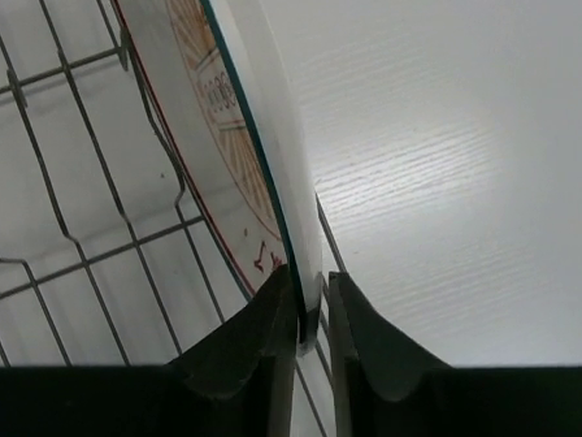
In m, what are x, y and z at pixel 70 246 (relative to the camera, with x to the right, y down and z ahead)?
(-0.135, 0.017, 0.319)

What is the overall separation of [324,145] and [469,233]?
0.372ft

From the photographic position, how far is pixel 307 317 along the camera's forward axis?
12.7 centimetres

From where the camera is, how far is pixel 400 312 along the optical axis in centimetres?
33.3

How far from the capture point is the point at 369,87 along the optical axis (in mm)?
333

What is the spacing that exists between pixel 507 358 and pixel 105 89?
314mm

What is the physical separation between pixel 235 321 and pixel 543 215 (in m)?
0.300

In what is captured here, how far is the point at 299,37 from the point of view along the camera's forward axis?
1.084ft

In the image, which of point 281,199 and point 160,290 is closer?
point 281,199

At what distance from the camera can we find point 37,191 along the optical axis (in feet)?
1.045

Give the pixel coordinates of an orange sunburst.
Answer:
[211, 86]

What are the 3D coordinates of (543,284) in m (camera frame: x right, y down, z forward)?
(0.172, 0.045, 0.338)

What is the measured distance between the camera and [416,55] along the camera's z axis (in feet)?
1.098

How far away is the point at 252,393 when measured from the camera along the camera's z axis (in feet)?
0.208

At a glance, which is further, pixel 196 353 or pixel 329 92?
pixel 329 92

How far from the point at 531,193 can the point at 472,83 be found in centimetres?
8.5

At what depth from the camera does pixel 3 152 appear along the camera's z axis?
0.318 meters

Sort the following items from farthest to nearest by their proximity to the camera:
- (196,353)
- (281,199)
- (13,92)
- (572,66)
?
1. (572,66)
2. (13,92)
3. (281,199)
4. (196,353)
